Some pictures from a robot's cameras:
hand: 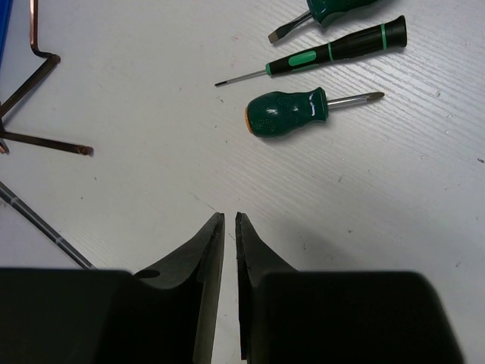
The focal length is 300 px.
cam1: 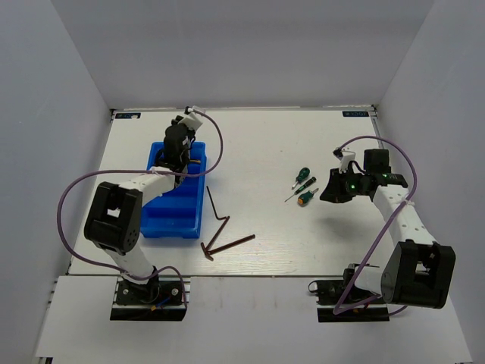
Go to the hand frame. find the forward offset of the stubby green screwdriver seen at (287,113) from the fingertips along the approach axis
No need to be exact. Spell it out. Nine centimetres.
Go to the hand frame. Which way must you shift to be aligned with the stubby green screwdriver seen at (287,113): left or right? Right.
